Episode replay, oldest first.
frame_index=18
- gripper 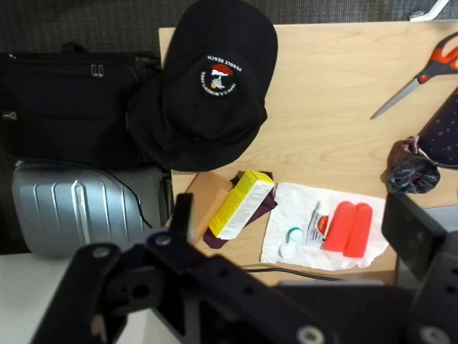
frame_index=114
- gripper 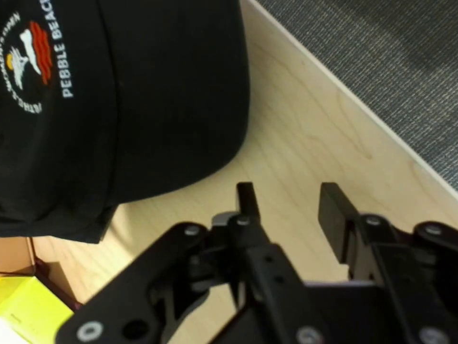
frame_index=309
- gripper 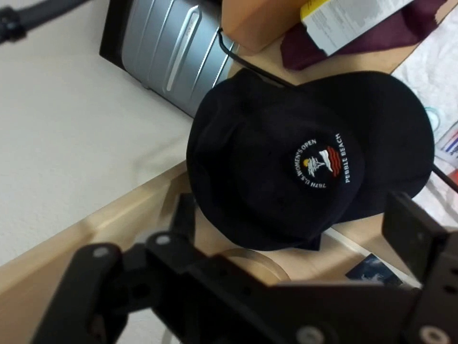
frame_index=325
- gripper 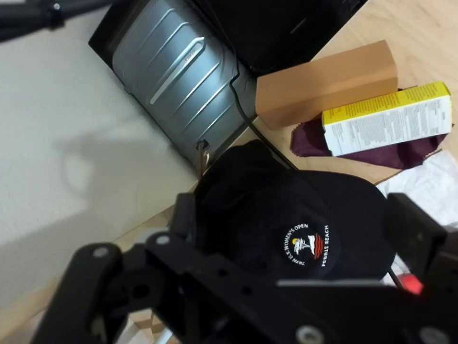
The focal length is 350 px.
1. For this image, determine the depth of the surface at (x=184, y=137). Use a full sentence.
Measured from the camera, the surface at (x=184, y=137) is 113.9cm away.
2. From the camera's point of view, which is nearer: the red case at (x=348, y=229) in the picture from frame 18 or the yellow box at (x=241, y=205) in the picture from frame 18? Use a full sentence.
Looking at the red case at (x=348, y=229) in the picture from frame 18 and the yellow box at (x=241, y=205) in the picture from frame 18, what sits nearer the lens is the yellow box.
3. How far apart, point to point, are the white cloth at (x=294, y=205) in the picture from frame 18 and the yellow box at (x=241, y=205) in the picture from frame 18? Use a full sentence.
Measured in 3D, the distance from the white cloth at (x=294, y=205) in the picture from frame 18 to the yellow box at (x=241, y=205) in the picture from frame 18 is 13.2cm.
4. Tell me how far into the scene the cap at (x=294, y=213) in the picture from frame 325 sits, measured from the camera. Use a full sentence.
The cap at (x=294, y=213) in the picture from frame 325 has a depth from the camera of 41.3cm.
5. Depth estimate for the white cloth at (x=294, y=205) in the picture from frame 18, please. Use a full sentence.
The white cloth at (x=294, y=205) in the picture from frame 18 has a depth from the camera of 67.2cm.
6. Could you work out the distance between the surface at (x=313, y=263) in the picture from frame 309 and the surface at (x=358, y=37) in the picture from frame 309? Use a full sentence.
The distance from the surface at (x=313, y=263) in the picture from frame 309 to the surface at (x=358, y=37) in the picture from frame 309 is 29.5cm.
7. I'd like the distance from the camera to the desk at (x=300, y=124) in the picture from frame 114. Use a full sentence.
The range from the camera to the desk at (x=300, y=124) in the picture from frame 114 is 18.7cm.
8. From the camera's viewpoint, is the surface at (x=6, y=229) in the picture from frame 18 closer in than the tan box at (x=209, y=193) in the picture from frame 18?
No
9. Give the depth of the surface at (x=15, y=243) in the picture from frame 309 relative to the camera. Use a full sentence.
Seen from the camera, the surface at (x=15, y=243) in the picture from frame 309 lies at a depth of 56.6cm.
